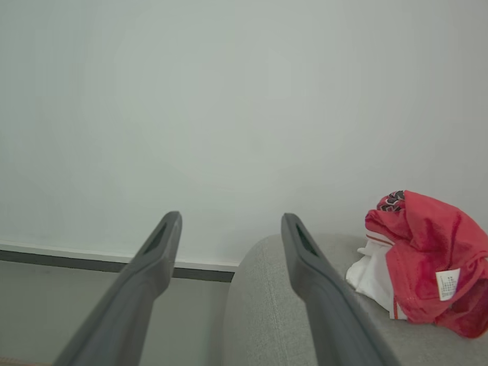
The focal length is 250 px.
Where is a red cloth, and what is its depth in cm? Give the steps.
Pixel: (439, 239)
Opposite edges: (408, 191), (471, 337)
Size in pixels = √((471 - 408)² + (337 - 191)²) = 159 px
Actual size ≈ 16.2 cm
Depth = focal length · actual size / size in pixels = 250 · 16.2 / 159 = 25.5 cm
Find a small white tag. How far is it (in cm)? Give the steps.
Pixel: (449, 276)
Opposite edges: (447, 270), (451, 297)
Size in pixels = √((451 - 447)² + (297 - 270)²) = 27 px
Actual size ≈ 2.4 cm
Depth = focal length · actual size / size in pixels = 250 · 2.4 / 27 = 22.2 cm
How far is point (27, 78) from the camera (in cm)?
53.1
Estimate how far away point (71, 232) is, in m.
0.70
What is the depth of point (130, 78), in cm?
54.0
